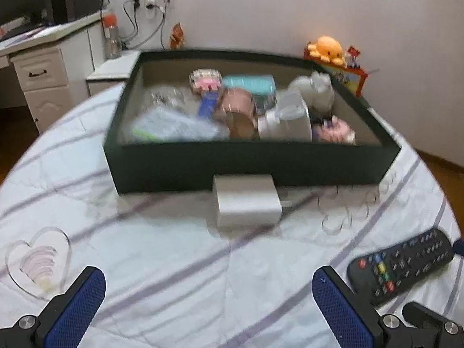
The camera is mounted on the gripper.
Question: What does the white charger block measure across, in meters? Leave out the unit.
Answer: 0.050

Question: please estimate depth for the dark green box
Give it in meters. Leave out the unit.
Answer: 0.202

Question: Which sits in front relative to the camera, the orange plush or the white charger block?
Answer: white charger block

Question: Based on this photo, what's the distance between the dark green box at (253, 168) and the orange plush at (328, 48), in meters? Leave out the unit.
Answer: 1.171

